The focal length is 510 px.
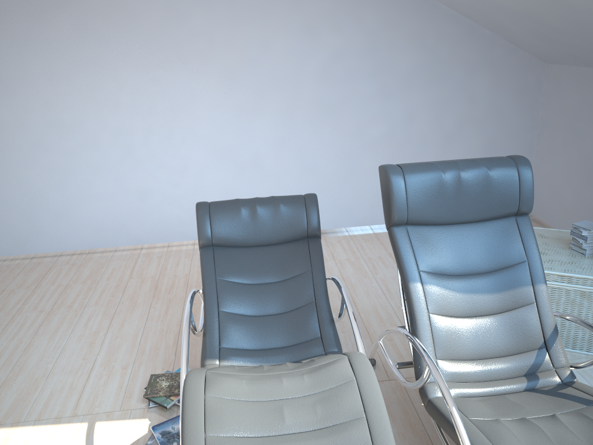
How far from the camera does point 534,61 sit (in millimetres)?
4738

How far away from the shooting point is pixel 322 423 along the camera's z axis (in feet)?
5.50

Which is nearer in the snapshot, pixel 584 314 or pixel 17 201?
pixel 584 314

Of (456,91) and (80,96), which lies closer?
(80,96)

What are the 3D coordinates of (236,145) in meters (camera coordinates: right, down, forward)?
(-0.55, -0.70, 4.67)

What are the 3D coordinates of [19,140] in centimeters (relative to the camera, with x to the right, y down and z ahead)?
(-239, -71, 444)

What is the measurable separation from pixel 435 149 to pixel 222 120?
6.66ft

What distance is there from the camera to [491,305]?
7.91 ft

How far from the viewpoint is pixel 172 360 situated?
3.20 meters

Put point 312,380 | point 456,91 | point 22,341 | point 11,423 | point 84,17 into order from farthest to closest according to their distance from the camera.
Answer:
1. point 456,91
2. point 84,17
3. point 22,341
4. point 11,423
5. point 312,380

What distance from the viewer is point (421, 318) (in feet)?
7.62

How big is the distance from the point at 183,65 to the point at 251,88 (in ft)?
1.99

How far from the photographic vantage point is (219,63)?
441cm

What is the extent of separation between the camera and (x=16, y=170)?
14.8 feet

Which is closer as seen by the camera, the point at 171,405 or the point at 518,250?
the point at 518,250

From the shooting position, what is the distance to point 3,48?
4181mm

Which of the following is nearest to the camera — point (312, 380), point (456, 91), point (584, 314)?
point (312, 380)

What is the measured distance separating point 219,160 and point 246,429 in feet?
10.9

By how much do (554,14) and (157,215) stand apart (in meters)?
3.56

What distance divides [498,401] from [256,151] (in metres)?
3.16

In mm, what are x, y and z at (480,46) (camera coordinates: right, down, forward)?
(1664, -1590, 4632)

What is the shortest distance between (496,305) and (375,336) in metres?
1.08

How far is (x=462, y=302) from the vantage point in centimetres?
240
